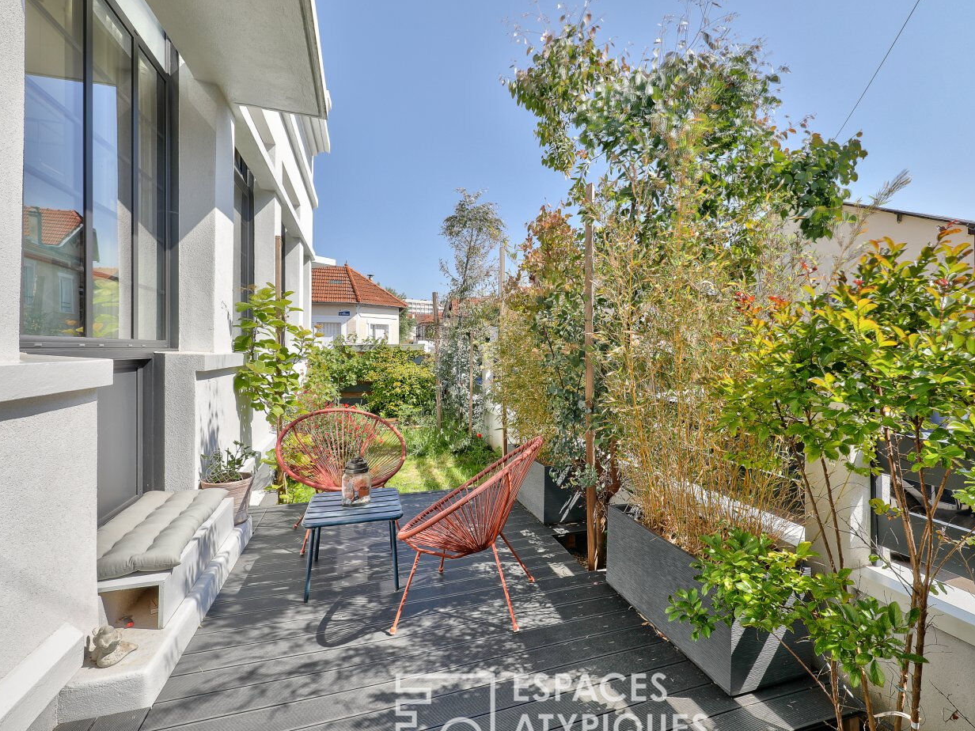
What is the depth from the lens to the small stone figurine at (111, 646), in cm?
173.0
